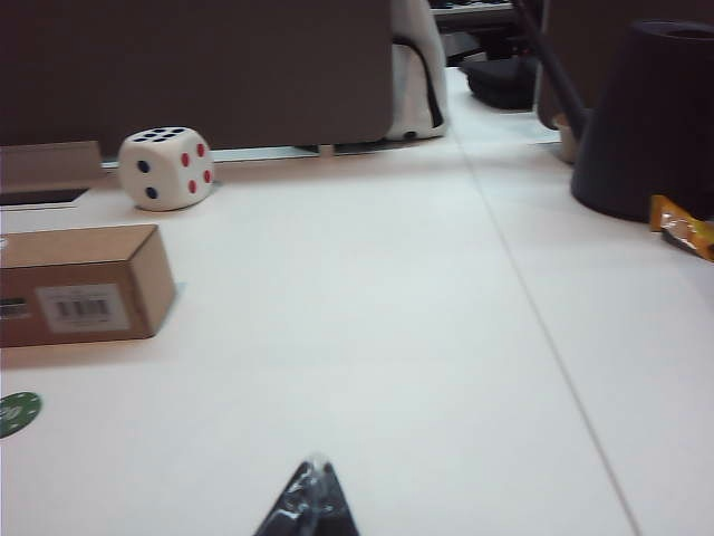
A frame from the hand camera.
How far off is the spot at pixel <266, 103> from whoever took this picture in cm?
72.0 centimetres.
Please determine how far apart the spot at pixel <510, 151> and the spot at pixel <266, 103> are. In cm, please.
35.5 centimetres.
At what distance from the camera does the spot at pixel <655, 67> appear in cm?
45.7 centimetres.
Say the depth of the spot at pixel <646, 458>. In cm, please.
26.7 centimetres.
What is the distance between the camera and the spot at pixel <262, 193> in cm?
64.8 centimetres.
